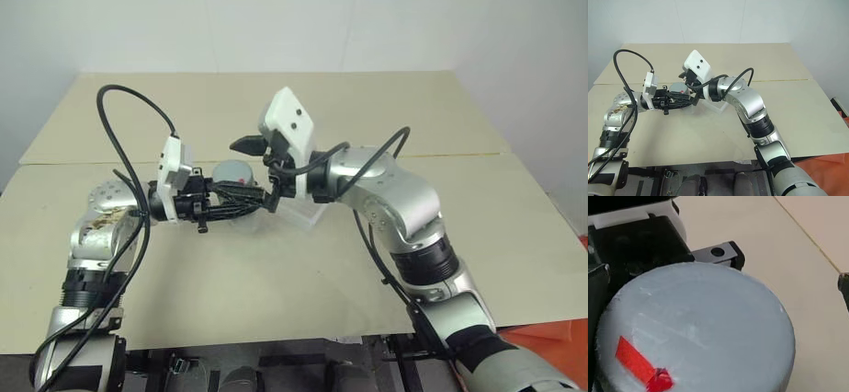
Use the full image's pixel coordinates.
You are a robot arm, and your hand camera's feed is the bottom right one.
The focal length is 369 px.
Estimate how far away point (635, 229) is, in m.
0.143
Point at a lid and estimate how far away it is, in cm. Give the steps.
Position in the image: (695, 344)
Edges: (596, 335), (789, 376)
Size in pixels = √((789 − 596)² + (376 − 335)²) = 197 px
Physical size ≈ 4.4 cm
Depth = focal length × physical size / size in pixels = 369 × 4.4 / 197 = 8.2 cm
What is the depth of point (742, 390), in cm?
7.3
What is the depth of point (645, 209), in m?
0.146
